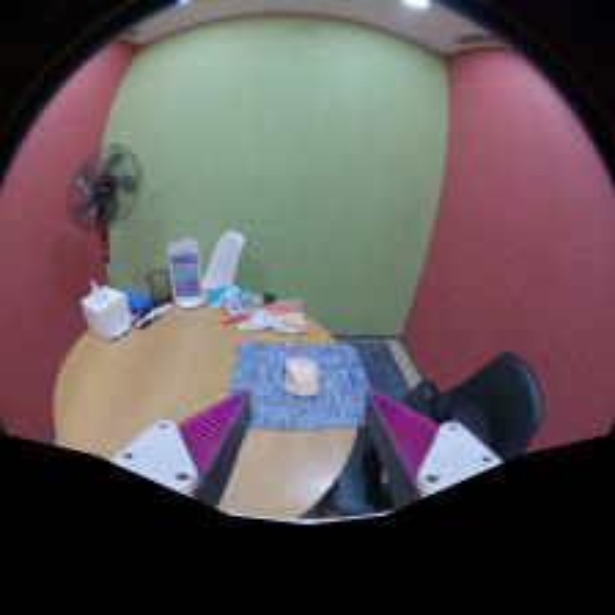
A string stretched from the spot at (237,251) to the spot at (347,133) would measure 94.0 cm.
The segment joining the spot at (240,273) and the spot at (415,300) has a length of 129.4 cm.
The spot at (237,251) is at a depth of 105.6 cm.
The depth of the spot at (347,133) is 111.7 cm.
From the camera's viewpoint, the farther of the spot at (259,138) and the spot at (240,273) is the spot at (240,273).
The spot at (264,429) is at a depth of 38.6 cm.
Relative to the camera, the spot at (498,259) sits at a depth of 91.3 cm.
